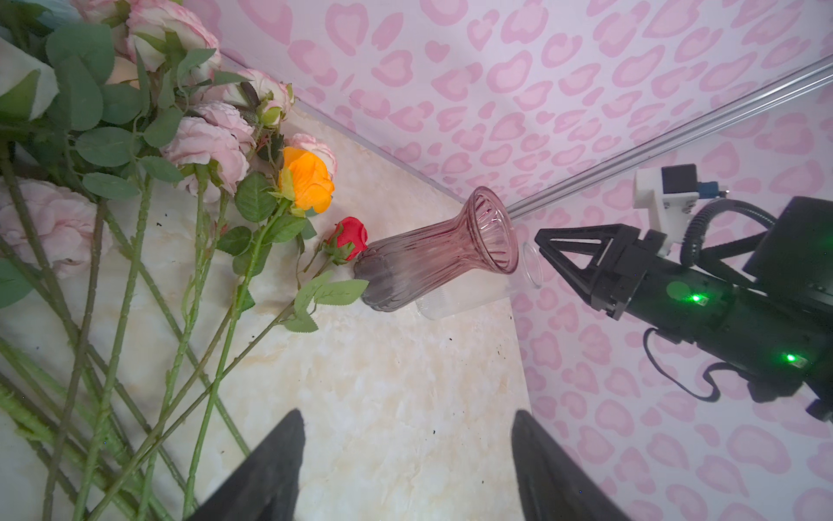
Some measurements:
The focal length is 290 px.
Input: If some code reports x(the vase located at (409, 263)) > x(the pale pink flower located at (62, 212)) for this photo, which way across the image, left or right, does its x-axis run?
Output: right
Input: Sweeping a sheet leftward across the whole view, which ends up covered last: the pale pink flower located at (62, 212) or the vase?
Output: the pale pink flower
Input: Turn this photo upside down. Is the red rose located at (351, 232) then to the right or left of the gripper?
Output: right
